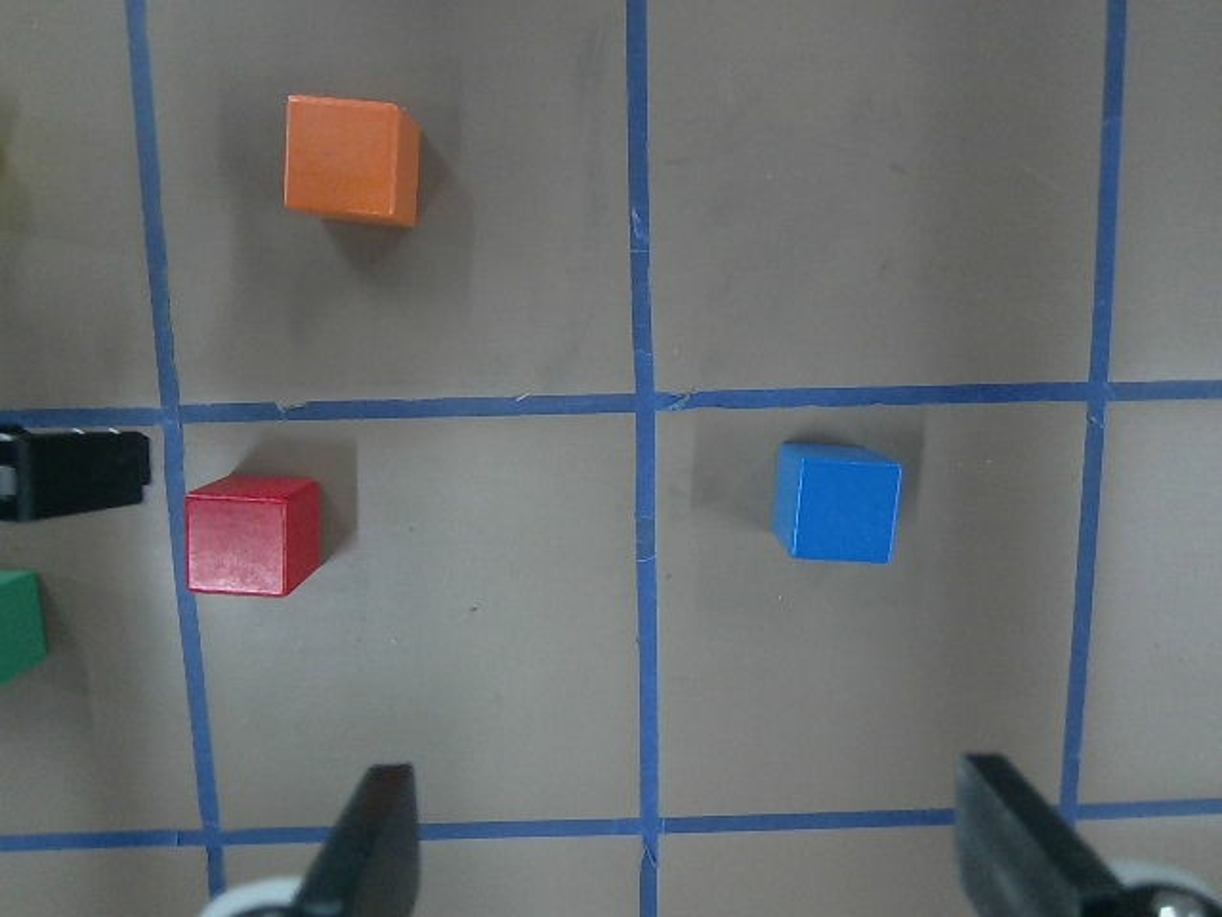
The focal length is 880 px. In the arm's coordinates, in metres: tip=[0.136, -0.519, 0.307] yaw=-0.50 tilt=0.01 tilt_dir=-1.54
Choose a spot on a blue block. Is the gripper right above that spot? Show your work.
Blue block: at (837, 491)
Going straight down, the gripper lands at: (637, 509)
Offset right in the picture: about 0.094 m
Offset up in the picture: about 0.015 m
Picture right, in the arm's axes = (cos(yaw), sin(yaw)) = (cos(-0.50), sin(-0.50)) = (0.878, -0.479)
Picture up, in the arm's axes = (-sin(yaw), cos(yaw)) = (0.479, 0.878)
Move = offset right * picture right + offset up * picture up = 0.094 * (0.878, -0.479) + 0.015 * (0.479, 0.878) = (0.090, -0.032) m
New position = tip + move = (0.136, -0.519) + (0.090, -0.032) = (0.226, -0.551) m
Length of the move = sqrt(0.090^2 + (-0.032)^2) = 0.096 m
Lined up (within 0.02 m)? 0.096 >= 0.02, so no
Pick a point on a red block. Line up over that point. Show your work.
Red block: at (252, 526)
Going straight down, the gripper lands at: (637, 509)
Offset right in the picture: about -0.183 m
Offset up in the picture: about 0.004 m
Picture right, in the arm's axes = (cos(yaw), sin(yaw)) = (cos(-0.50), sin(-0.50)) = (0.878, -0.479)
Picture up, in the arm's axes = (-sin(yaw), cos(yaw)) = (0.479, 0.878)
Move = offset right * picture right + offset up * picture up = -0.183 * (0.878, -0.479) + 0.004 * (0.479, 0.878) = (-0.159, 0.091) m
New position = tip + move = (0.136, -0.519) + (-0.159, 0.091) = (-0.023, -0.428) m
Length of the move = sqrt((-0.159)^2 + 0.091^2) = 0.183 m
Lined up to begin with (within 0.02 m)? 0.183 >= 0.02, so no
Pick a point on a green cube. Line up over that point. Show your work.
Green cube: at (23, 639)
Going straight down, the gripper lands at: (637, 509)
Offset right in the picture: about -0.322 m
Offset up in the picture: about -0.061 m
Picture right, in the arm's axes = (cos(yaw), sin(yaw)) = (cos(-0.50), sin(-0.50)) = (0.878, -0.479)
Picture up, in the arm's axes = (-sin(yaw), cos(yaw)) = (0.479, 0.878)
Move = offset right * picture right + offset up * picture up = -0.322 * (0.878, -0.479) + (-0.061) * (0.479, 0.878) = (-0.312, 0.101) m
New position = tip + move = (0.136, -0.519) + (-0.312, 0.101) = (-0.176, -0.418) m
Length of the move = sqrt((-0.312)^2 + 0.101^2) = 0.328 m
Lined up to begin with (within 0.02 m)? 0.328 >= 0.02, so no
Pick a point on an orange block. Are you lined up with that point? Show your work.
Orange block: at (350, 151)
Going straight down, the gripper lands at: (637, 509)
Offset right in the picture: about -0.126 m
Offset up in the picture: about 0.173 m
Picture right, in the arm's axes = (cos(yaw), sin(yaw)) = (cos(-0.50), sin(-0.50)) = (0.878, -0.479)
Picture up, in the arm's axes = (-sin(yaw), cos(yaw)) = (0.479, 0.878)
Move = offset right * picture right + offset up * picture up = -0.126 * (0.878, -0.479) + 0.173 * (0.479, 0.878) = (-0.028, 0.212) m
New position = tip + move = (0.136, -0.519) + (-0.028, 0.212) = (0.108, -0.307) m
Length of the move = sqrt((-0.028)^2 + 0.212^2) = 0.214 m
Lined up (within 0.02 m)? 0.214 >= 0.02, so no
